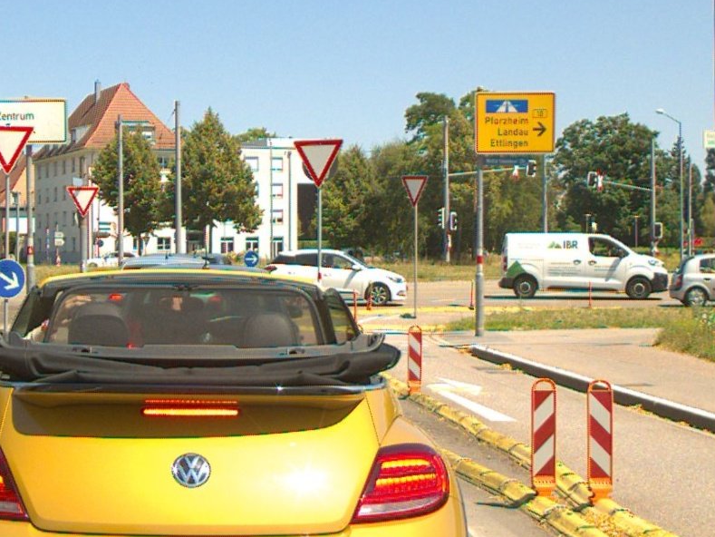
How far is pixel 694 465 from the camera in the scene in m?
11.4

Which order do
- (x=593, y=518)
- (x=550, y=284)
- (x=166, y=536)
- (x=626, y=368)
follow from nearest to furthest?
1. (x=166, y=536)
2. (x=593, y=518)
3. (x=626, y=368)
4. (x=550, y=284)

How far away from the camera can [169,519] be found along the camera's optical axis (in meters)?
4.09

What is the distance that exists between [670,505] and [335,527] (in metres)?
5.51

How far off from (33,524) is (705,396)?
39.9ft

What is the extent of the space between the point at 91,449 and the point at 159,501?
28 cm

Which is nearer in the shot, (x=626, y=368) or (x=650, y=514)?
(x=650, y=514)

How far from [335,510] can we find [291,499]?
0.43 feet

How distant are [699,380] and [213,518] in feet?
45.7

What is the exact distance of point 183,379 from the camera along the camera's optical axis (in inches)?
180

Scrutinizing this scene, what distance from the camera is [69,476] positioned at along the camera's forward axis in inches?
163

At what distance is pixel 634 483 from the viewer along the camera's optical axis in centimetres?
1018

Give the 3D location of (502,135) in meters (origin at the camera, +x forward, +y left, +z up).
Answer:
(27.97, -2.71, 2.38)

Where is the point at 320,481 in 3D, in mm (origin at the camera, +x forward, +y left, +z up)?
(4273, 109, -588)

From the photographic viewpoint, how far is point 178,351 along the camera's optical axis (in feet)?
18.0

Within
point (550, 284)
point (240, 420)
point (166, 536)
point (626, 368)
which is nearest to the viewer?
point (166, 536)

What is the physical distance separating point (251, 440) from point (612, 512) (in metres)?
4.95

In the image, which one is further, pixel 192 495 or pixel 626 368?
pixel 626 368

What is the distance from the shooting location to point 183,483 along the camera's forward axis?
13.6 ft

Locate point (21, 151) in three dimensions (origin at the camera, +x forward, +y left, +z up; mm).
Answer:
(22573, 5278, 1752)

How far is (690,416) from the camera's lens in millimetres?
14576

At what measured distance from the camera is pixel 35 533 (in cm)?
407

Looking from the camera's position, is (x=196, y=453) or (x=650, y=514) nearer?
(x=196, y=453)
